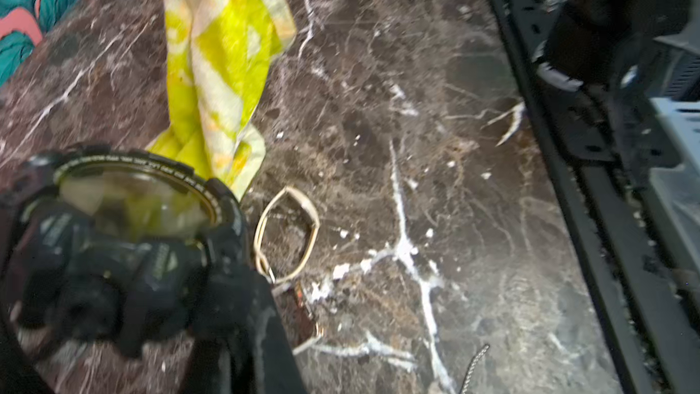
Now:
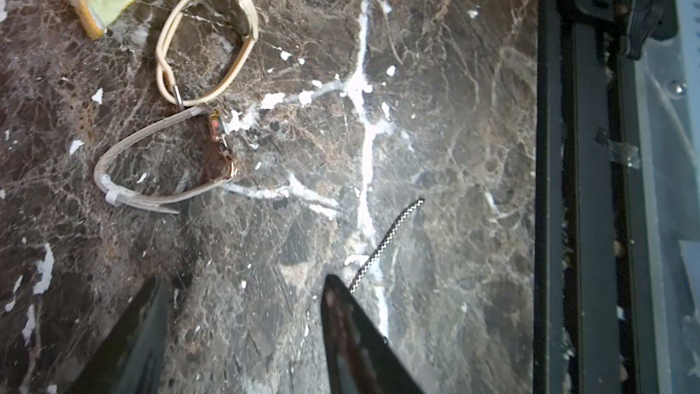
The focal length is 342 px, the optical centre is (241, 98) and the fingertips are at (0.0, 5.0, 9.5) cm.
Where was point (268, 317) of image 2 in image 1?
out of view
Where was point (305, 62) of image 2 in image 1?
[360, 236]
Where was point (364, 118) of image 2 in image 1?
[416, 276]
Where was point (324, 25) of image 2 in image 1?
[368, 205]
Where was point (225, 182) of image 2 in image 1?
[315, 343]
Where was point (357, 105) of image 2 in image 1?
[408, 266]
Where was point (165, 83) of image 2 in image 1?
[262, 268]
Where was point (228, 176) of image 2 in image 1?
[315, 335]
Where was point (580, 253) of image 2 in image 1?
[677, 391]
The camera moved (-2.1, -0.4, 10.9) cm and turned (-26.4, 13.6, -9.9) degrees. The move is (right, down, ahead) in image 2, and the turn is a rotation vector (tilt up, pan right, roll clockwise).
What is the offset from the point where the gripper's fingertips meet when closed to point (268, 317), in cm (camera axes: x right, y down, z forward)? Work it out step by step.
Match in image 1: out of view, so can't triangulate
Depth by eye ≈ 16.9 cm
Right of the camera ≈ 1.4 cm
Down from the camera ≈ 10.1 cm
Offset = (right, down, depth) − fingertips = (1.4, 10.1, 16.9) − (0.0, 5.0, 9.5) = (1.4, 5.1, 7.4) cm
If I closed now, would that point be between the fingertips? no
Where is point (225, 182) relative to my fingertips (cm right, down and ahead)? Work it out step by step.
Match in image 1: (315, 343)
Lens distortion: small, but non-square pixels can throw off triangulation
Depth by eye ≈ 16.8 cm
Right of the camera ≈ -0.8 cm
Down from the camera ≈ 3.8 cm
Offset = (right, down, depth) − fingertips = (-0.8, 3.8, 16.8) − (0.0, 5.0, 9.5) = (-0.8, -1.2, 7.3) cm
If I closed now, would that point be between the fingertips? no
